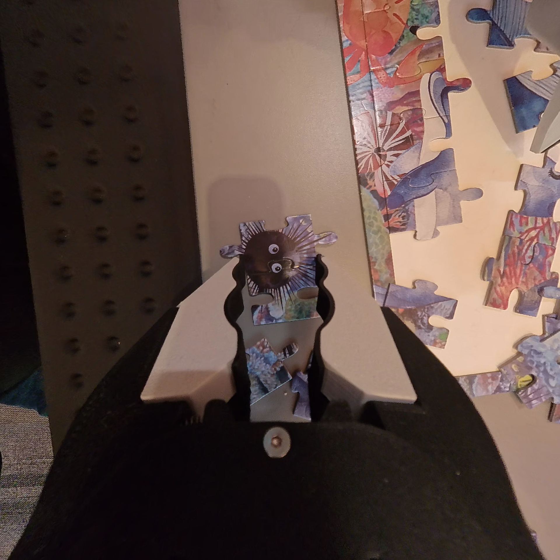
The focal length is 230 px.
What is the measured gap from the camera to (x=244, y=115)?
15.1 cm

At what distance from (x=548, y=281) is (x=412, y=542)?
200mm

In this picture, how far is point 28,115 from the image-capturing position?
13.0cm

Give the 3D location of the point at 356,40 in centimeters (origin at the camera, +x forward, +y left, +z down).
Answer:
(14.8, -4.8, -15.1)

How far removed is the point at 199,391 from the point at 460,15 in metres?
0.252

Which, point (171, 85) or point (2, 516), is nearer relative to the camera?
point (171, 85)

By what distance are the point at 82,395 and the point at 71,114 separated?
16.2 centimetres

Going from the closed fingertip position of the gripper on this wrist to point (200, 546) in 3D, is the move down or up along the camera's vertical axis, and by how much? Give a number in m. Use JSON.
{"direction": "down", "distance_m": 0.057}

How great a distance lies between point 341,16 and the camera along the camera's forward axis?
0.482 feet

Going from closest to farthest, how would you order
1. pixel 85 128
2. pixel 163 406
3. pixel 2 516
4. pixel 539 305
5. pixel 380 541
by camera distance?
pixel 380 541, pixel 163 406, pixel 85 128, pixel 539 305, pixel 2 516

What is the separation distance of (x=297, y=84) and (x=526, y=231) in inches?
6.95

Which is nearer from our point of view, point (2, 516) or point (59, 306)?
point (59, 306)

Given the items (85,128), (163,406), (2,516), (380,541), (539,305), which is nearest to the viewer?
(380,541)

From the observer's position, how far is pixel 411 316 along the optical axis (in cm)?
15.8

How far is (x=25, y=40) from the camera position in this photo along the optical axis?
128 mm

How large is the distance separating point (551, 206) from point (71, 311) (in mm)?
306

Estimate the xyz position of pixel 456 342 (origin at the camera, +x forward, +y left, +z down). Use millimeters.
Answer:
(159, -119, 42)

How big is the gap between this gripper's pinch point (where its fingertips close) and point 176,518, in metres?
0.127

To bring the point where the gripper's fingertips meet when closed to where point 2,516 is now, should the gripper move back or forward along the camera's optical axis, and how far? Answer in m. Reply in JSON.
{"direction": "forward", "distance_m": 0.845}

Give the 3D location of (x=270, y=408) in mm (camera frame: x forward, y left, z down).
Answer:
(162, 7, 89)

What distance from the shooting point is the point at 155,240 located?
13.6 centimetres

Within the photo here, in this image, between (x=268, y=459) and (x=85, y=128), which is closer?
(x=268, y=459)

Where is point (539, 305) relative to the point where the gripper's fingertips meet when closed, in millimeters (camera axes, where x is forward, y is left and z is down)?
(4, -172, 32)

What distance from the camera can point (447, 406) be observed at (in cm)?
6.0

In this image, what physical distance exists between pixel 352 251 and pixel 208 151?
11.5 centimetres

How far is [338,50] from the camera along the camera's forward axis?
14.8 cm

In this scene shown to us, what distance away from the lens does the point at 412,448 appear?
1.92 inches
